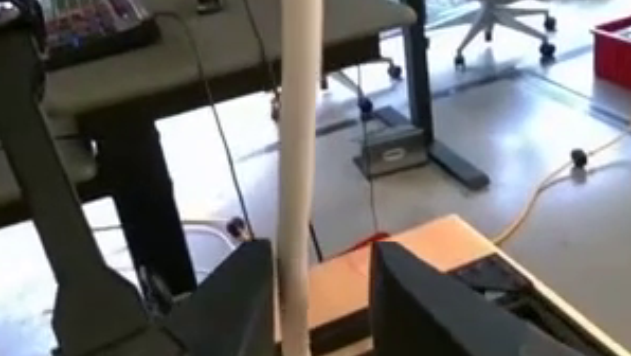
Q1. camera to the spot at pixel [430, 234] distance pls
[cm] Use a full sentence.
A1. Along the camera's viewing axis, the spot at pixel [430, 234] is 78.0 centimetres out.

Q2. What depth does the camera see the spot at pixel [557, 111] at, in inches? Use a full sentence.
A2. The distance between the lens and the spot at pixel [557, 111] is 107.3 inches.

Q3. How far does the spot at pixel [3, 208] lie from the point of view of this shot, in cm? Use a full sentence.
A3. In this image, the depth of the spot at pixel [3, 208] is roughly 73.8 centimetres.

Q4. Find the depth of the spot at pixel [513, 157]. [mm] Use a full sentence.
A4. The spot at pixel [513, 157] lies at roughly 2463 millimetres from the camera.

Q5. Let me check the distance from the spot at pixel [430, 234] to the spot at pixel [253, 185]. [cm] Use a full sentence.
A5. The actual distance between the spot at pixel [430, 234] and the spot at pixel [253, 185] is close to 178.1 centimetres.

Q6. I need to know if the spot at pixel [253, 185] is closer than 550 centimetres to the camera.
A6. Yes.

